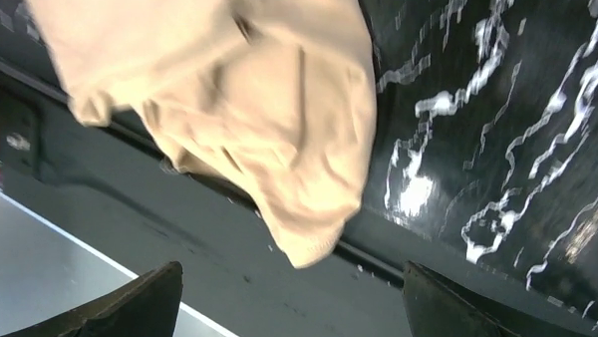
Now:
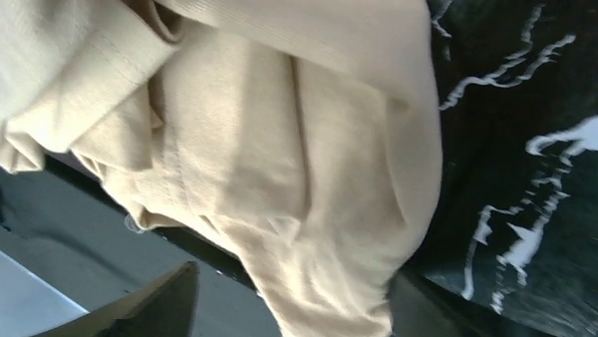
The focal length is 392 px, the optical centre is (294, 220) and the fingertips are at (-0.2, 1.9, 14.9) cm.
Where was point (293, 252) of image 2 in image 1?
[288, 174]
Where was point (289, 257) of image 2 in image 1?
[285, 178]
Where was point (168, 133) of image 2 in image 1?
[220, 96]
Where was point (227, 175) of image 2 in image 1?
[256, 122]
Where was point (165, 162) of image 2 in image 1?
[215, 112]
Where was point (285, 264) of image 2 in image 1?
[281, 184]
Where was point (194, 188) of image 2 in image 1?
[233, 129]
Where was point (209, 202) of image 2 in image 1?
[242, 138]
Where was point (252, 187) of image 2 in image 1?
[271, 129]
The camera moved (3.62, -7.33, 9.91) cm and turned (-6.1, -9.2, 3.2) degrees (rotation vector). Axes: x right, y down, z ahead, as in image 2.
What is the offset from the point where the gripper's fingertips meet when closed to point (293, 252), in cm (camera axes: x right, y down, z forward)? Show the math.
Match in image 1: (288, 174)
Lens distortion: small
Without the rotation = (288, 174) rotated by (6.1, 9.2, -3.2) degrees = (348, 129)
Shift in y = 129 − 252 = -123 px
Pixels from centre = 129 − 220 = -91 px
Depth = (focal length × move down − pixels from centre × move ahead) / shift = (392 × (-7.33) − (-91) × 9.91) / (-123) = (-2873.36 − (-901.81)) / (-123) = -1971.55 / (-123) = 16.0 cm
Right of the camera = (x − centre x) × depth / focal length = (293 − 294) × 16.0 / 392 = 0.0 cm
Down from the camera = (y − centre y) × depth / focal length = (252 − 220) × 16.0 / 392 = 1.3 cm
From the fingertips = (right, down, depth) − fingertips = (0.0, 1.3, 16.0) − (-0.2, 1.9, 14.9) = (0.2, -0.6, 1.1) cm
Is that point where the fingertips would close? maybe
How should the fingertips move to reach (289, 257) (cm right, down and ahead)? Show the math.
Match in image 1: (285, 178)
Lens distortion: small
Without the rotation = (285, 178) rotated by (6.1, 9.2, -3.2) degrees = (345, 133)
Shift in y = 133 − 257 = -124 px
Pixels from centre = 133 − 220 = -87 px
Depth = (focal length × move down − pixels from centre × move ahead) / shift = (392 × (-7.33) − (-87) × 9.91) / (-124) = (-2873.36 − (-862.17)) / (-124) = -2011.19 / (-124) = 16.2 cm
Right of the camera = (x − centre x) × depth / focal length = (289 − 294) × 16.2 / 392 = -0.2 cm
Down from the camera = (y − centre y) × depth / focal length = (257 − 220) × 16.2 / 392 = 1.5 cm
From the fingertips = (right, down, depth) − fingertips = (-0.2, 1.5, 16.2) − (-0.2, 1.9, 14.9) = (0.0, -0.4, 1.3) cm
Is that point where the fingertips would close? maybe
